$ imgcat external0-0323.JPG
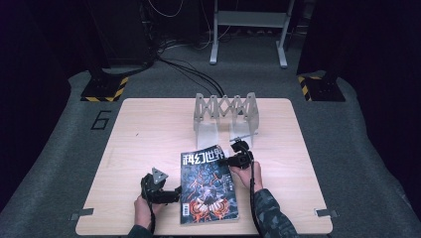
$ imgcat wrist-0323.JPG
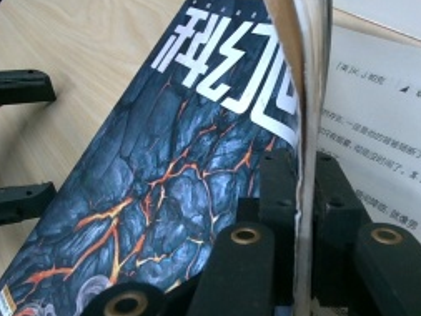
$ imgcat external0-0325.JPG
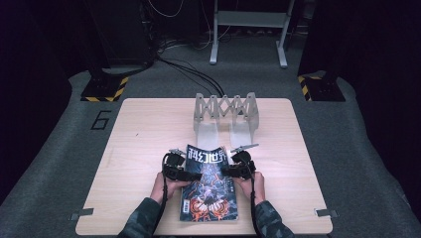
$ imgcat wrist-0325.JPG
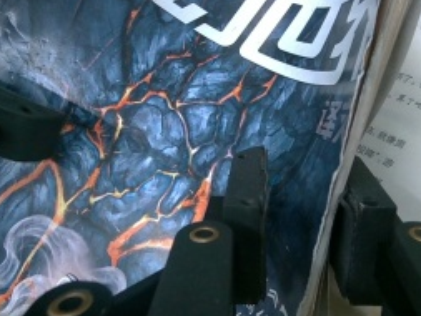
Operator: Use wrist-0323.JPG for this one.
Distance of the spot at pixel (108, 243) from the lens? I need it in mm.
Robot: about 182 mm
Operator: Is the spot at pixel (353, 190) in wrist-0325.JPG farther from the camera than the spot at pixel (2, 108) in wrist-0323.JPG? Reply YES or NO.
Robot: NO
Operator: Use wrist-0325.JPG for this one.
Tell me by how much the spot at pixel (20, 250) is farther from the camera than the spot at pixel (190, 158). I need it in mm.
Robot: about 21 mm
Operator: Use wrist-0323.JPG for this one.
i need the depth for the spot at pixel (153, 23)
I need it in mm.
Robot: about 238 mm
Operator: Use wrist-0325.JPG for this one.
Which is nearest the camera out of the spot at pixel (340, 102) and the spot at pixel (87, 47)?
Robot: the spot at pixel (340, 102)
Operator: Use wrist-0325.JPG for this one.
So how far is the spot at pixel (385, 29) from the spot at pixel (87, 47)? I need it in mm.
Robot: about 124 mm
